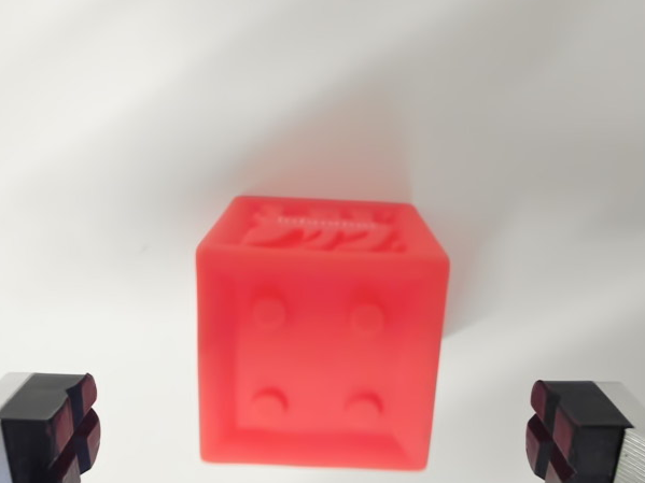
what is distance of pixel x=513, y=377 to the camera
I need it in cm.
18.1
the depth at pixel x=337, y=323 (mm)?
119
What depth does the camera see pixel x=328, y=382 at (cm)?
12.3
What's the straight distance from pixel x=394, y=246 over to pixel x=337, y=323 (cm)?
2.2
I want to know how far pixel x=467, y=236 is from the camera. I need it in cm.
16.7
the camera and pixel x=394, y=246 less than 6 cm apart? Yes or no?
no
